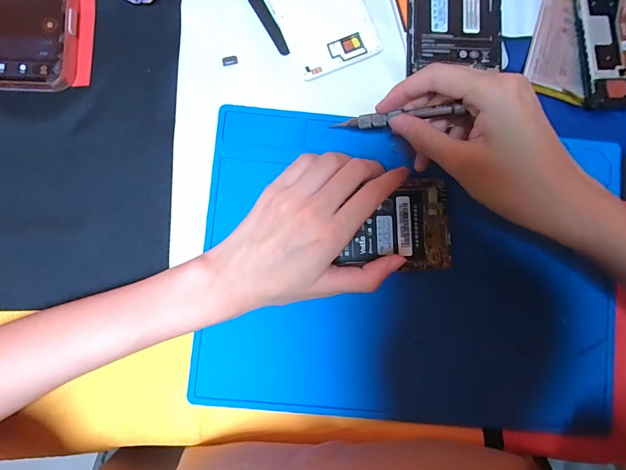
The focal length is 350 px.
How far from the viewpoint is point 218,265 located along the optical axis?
0.234 m

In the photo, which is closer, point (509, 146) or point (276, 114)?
point (509, 146)

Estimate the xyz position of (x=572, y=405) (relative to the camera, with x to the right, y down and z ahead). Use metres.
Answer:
(0.199, 0.131, 0.268)

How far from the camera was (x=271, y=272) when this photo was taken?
22.9 cm

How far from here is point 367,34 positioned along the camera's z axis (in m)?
0.280

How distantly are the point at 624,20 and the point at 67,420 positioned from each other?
534 mm

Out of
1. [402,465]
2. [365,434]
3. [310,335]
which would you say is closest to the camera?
[402,465]

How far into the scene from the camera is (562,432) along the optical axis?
0.872 feet

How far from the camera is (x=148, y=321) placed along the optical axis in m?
0.226

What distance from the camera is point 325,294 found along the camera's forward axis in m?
0.235

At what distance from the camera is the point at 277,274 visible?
228 millimetres

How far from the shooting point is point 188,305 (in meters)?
0.229

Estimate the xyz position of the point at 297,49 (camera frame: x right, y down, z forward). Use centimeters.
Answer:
(-1.3, -14.7, 27.8)

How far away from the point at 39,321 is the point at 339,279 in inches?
7.87

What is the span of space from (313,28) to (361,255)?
7.23 inches

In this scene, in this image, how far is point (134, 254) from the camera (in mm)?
271

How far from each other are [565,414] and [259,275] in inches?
10.13

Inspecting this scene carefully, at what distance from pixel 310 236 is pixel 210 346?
125 mm

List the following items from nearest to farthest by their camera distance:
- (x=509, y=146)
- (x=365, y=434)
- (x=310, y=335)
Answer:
(x=509, y=146), (x=365, y=434), (x=310, y=335)

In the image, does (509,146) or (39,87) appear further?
(39,87)

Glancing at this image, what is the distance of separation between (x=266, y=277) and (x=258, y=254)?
16mm

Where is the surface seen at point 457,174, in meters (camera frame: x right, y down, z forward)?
(0.088, -0.037, 0.213)

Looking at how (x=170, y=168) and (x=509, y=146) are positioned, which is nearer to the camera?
(x=509, y=146)
